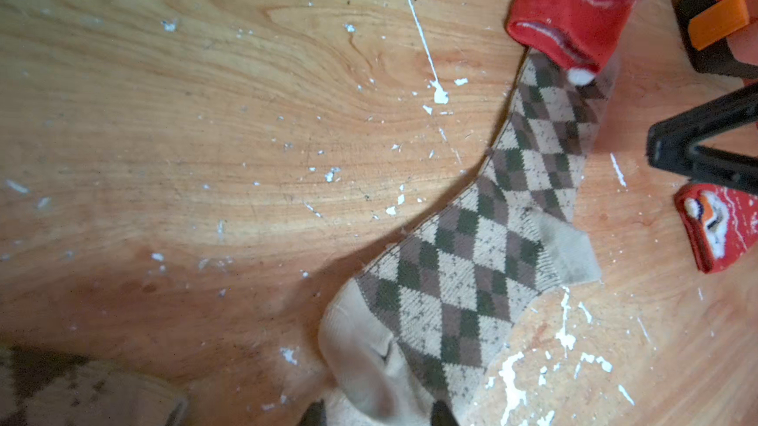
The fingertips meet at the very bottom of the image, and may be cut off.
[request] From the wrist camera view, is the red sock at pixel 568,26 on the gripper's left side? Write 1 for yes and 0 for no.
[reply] 0
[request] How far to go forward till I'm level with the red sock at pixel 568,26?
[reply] around 180 mm
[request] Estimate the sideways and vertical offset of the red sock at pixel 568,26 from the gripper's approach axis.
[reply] right by 132 mm, then up by 125 mm
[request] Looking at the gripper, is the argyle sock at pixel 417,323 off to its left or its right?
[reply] right
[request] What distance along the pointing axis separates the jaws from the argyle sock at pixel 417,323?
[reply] around 41 mm
